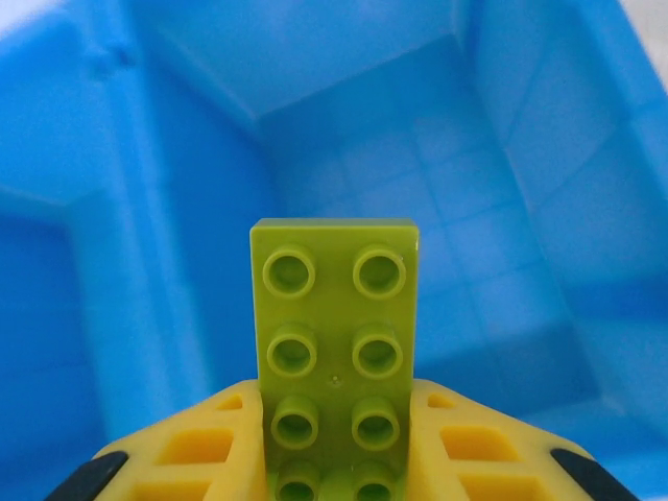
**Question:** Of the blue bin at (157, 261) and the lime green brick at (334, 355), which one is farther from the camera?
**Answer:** The blue bin.

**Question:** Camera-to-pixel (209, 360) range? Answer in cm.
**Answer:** 12.6 centimeters.

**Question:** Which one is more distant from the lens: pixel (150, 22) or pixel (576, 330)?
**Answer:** Pixel (576, 330).

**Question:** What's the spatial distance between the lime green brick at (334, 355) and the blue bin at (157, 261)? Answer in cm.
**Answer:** 7.9 centimeters.

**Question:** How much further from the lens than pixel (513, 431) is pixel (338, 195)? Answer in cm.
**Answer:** 16.5 centimeters.

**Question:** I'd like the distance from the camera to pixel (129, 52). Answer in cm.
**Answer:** 14.7 centimeters.

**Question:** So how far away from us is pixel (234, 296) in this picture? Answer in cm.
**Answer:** 15.4 centimeters.

